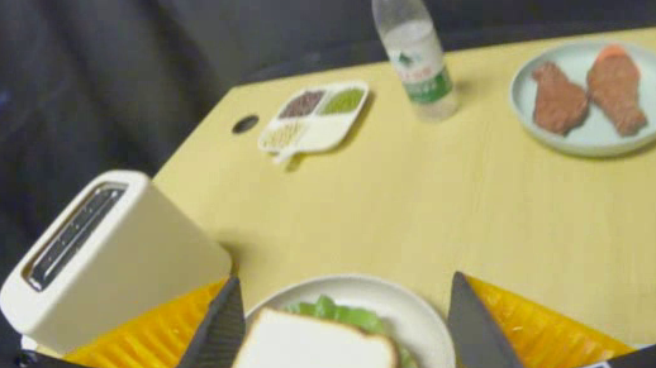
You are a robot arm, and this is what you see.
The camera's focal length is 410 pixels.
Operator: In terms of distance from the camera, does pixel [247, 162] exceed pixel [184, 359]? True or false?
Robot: True
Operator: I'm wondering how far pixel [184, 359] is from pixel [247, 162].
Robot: 53.0 cm
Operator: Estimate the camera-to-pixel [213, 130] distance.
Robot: 74.1 cm
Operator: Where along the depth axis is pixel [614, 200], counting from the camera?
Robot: 31.8 cm
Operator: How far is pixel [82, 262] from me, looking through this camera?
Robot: 29.5 cm
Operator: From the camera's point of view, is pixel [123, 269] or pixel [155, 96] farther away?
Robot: Pixel [155, 96]
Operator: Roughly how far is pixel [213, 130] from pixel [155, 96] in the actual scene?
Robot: 27.4 cm
